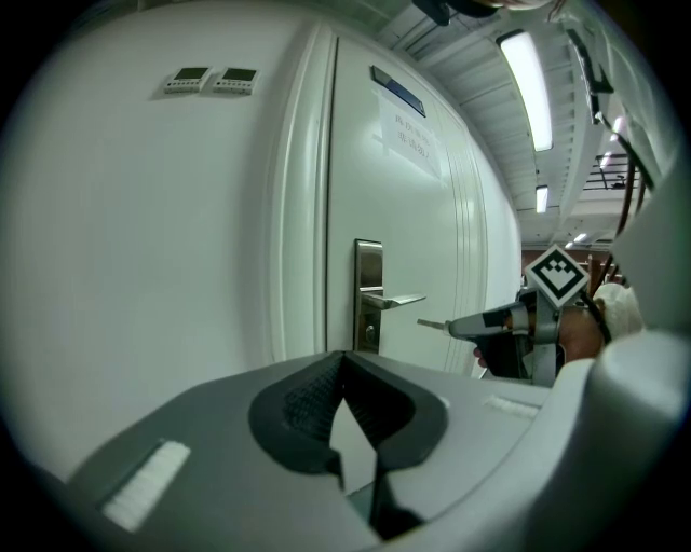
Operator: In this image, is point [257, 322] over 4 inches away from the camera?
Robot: yes
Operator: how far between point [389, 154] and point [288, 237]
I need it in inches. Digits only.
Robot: 13.7
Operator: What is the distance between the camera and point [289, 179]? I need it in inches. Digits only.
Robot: 9.2
